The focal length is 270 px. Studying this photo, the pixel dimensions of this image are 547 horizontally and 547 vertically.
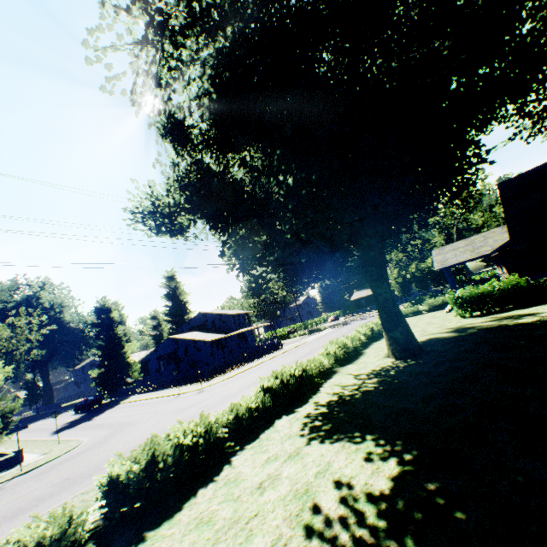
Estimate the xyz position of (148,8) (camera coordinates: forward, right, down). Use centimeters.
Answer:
(881, -403, -855)

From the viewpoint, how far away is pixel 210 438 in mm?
9484

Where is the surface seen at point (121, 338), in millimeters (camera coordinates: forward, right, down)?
(42750, -23713, 10086)

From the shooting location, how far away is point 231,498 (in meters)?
6.96

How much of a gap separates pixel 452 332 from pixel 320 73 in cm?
1873

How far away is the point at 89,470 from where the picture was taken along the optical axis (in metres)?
12.4

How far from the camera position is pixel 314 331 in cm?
5700

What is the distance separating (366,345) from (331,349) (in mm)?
5349

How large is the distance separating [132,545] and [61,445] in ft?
59.3

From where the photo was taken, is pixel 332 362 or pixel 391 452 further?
pixel 332 362

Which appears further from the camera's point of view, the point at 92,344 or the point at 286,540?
the point at 92,344

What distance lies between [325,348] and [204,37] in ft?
60.7

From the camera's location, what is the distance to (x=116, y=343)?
4159 cm

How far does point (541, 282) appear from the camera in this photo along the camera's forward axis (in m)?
19.4

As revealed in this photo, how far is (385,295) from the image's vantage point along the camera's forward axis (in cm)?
1638

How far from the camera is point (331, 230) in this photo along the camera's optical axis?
11656mm

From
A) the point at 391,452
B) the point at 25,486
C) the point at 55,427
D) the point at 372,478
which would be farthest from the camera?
the point at 55,427

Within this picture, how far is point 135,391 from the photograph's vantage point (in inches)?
1533

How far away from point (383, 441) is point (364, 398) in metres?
3.71

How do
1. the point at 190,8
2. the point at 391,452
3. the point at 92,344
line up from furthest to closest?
the point at 92,344
the point at 190,8
the point at 391,452

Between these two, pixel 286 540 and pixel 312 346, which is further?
pixel 312 346

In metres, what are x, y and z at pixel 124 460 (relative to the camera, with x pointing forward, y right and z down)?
(8.33, -4.54, 5.69)

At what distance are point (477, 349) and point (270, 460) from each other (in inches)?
444
